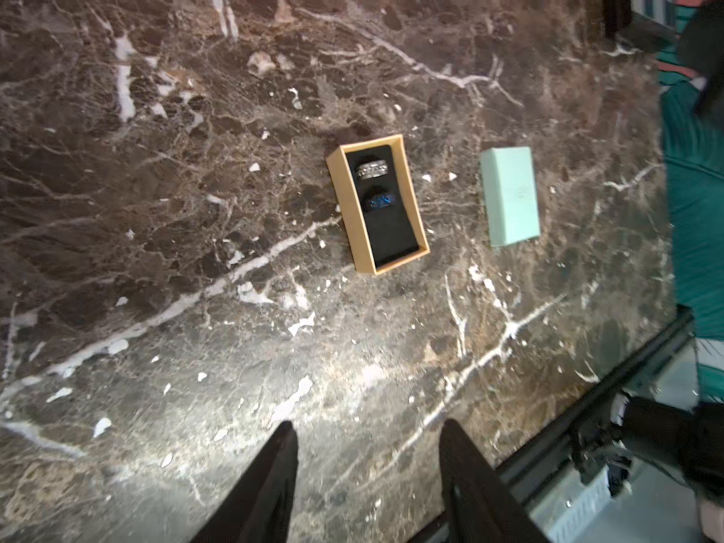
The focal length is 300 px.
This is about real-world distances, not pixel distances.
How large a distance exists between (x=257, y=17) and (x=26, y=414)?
0.224 metres

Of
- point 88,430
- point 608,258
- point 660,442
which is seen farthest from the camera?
point 608,258

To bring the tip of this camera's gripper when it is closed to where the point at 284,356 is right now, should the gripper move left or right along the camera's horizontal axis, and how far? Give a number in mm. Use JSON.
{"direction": "left", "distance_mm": 50}

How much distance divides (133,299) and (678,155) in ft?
2.495

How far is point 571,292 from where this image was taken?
0.349 m

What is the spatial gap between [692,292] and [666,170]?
0.203 m

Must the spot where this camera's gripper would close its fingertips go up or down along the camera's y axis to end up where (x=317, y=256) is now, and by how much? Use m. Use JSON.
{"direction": "up", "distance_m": 0.058}

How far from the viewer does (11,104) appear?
133 millimetres

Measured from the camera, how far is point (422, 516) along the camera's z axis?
0.248 metres

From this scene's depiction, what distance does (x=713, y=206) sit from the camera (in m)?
0.483

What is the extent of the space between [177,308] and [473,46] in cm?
30.4

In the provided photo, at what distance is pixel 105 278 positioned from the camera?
5.90 inches

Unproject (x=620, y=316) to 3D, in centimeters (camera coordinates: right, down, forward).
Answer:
(34.6, 5.5, 40.5)

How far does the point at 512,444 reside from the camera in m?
0.301

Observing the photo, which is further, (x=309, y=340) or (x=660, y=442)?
(x=660, y=442)

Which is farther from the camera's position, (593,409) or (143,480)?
(593,409)

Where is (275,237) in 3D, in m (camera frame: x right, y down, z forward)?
(-0.053, -0.020, 0.188)

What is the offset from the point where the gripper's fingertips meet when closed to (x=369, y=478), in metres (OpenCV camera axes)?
(0.005, 0.092, 0.128)

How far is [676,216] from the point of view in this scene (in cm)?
51.9

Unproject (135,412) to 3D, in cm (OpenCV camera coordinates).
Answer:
(-11.5, 6.7, 15.7)

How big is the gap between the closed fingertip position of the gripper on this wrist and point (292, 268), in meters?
0.119

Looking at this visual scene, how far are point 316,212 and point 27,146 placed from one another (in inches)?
5.37

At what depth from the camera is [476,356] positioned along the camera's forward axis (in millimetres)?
275

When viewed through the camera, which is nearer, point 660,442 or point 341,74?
point 341,74

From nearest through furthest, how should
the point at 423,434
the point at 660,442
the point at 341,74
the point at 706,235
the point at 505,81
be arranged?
the point at 341,74 < the point at 423,434 < the point at 505,81 < the point at 660,442 < the point at 706,235

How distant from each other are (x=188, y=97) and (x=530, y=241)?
311 mm

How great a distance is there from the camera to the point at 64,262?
0.468 ft
